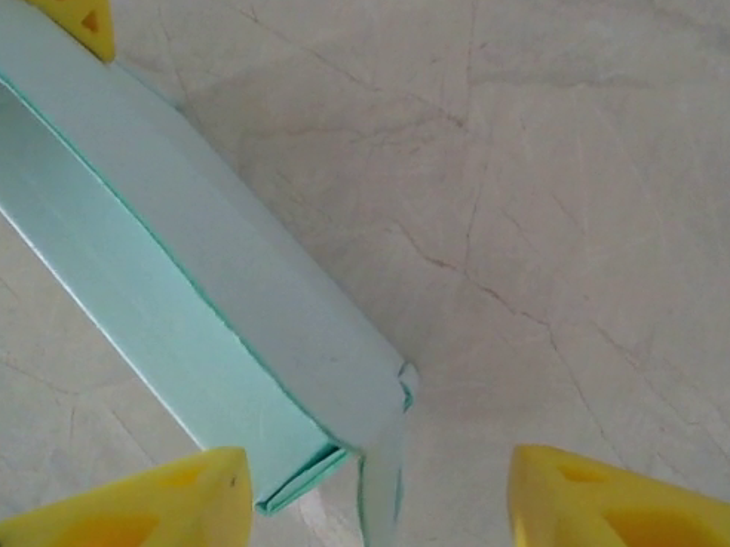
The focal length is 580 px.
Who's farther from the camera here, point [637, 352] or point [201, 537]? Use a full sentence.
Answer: Between point [637, 352] and point [201, 537], the more distant from the lens is point [637, 352].
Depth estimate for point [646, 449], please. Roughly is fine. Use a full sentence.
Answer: Point [646, 449] lies at roughly 209 mm from the camera.
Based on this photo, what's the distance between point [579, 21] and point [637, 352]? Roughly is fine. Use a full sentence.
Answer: A straight line from point [579, 21] to point [637, 352] would be 125 mm long.
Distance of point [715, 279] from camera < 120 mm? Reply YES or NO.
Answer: NO
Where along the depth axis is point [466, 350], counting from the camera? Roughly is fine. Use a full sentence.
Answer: The distance between the lens and point [466, 350] is 221 mm.
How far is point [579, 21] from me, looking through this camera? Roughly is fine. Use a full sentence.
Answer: From the viewpoint of this photo, point [579, 21] is 215 mm away.
